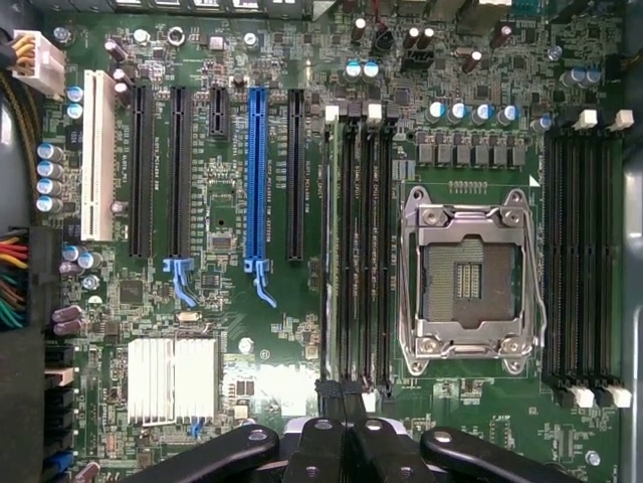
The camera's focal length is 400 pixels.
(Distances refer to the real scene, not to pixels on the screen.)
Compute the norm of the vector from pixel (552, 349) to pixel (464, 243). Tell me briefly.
Going straight from pixel (552, 349) to pixel (464, 243) covers 0.079m.
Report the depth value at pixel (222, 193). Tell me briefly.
In this image, the depth of pixel (222, 193) is roughly 0.216m.
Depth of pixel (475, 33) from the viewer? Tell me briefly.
The estimated depth of pixel (475, 33) from the camera is 0.222m.
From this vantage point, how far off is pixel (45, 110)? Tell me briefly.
In camera coordinates, pixel (45, 110) has a depth of 0.212m.
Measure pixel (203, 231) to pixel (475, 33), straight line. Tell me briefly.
Measured point to point, pixel (203, 231) and pixel (475, 33) are 0.189m apart.
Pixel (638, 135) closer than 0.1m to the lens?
no
